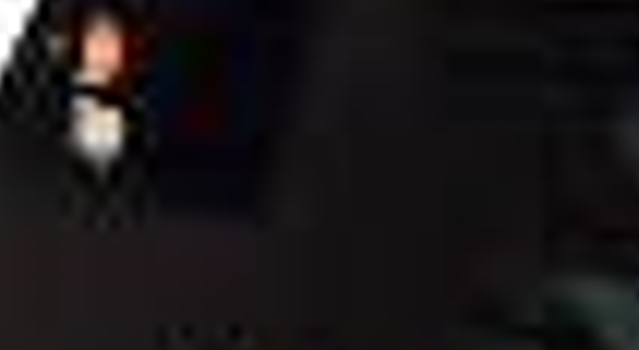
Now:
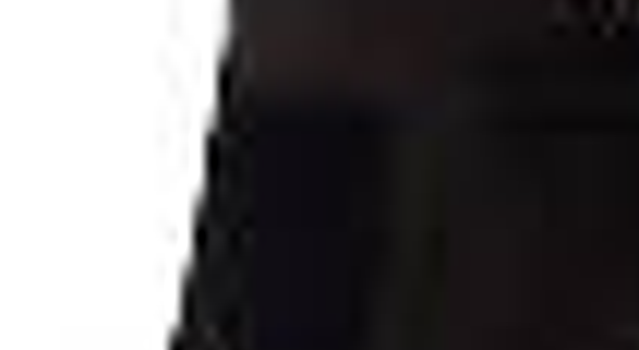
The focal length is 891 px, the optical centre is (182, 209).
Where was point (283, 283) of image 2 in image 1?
[204, 126]
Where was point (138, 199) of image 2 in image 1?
out of view
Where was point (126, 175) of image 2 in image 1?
out of view
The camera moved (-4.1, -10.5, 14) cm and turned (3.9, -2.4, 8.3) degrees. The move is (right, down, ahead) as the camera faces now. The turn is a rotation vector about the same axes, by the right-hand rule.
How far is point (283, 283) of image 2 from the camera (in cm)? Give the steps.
Same point in image 1: (204, 126)
Lens distortion: small
Corrected for the turn = (204, 126) rotated by (-3.9, 2.4, -8.3) degrees = (233, 182)
Shift in y = 182 - 283 = -101 px
Pixels from centre = 182 - 209 = -27 px
Depth = (focal length × move down - pixels from centre × move ahead) / shift = (891 × (-10.5) - (-27) × 14) / (-101) = (-9355.5 - (-378)) / (-101) = -8977.5 / (-101) = 88.9 cm
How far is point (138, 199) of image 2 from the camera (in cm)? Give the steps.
Same point in image 1: out of view, so can't triangulate
Depth ≈ 18.5 cm
